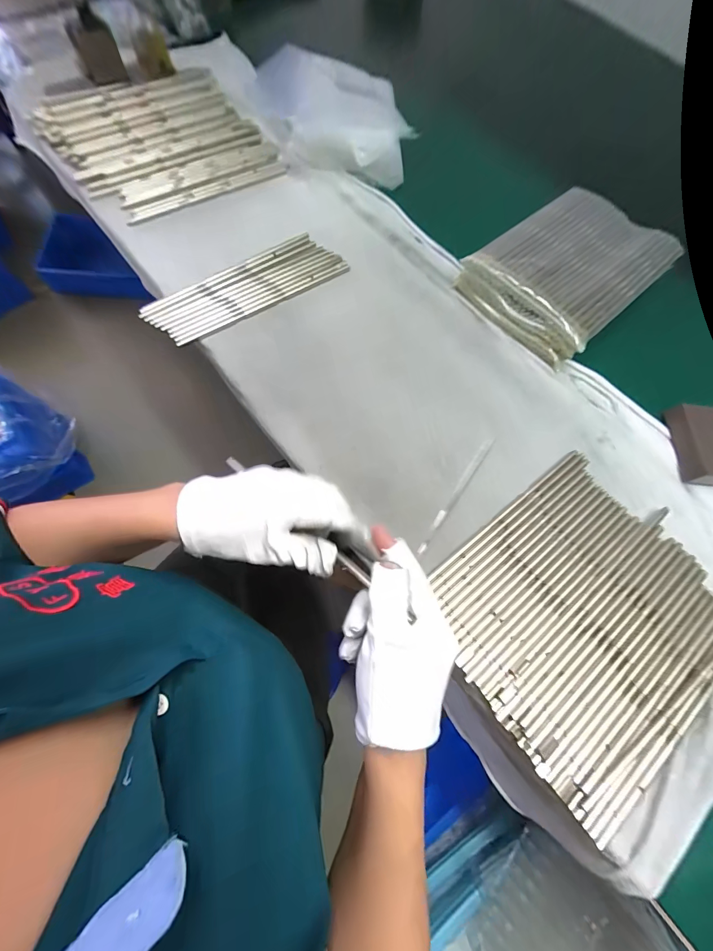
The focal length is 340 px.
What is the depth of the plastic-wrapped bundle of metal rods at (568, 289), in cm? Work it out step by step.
Edge pixels: (498, 328), (623, 212)
Physical size ≈ 23.7 cm
Apparent size = √((623 - 498)² + (328 - 212)²) = 171 px
Distance = focal length · physical size / apparent size = 340 · 23.7 / 171 = 47.1 cm
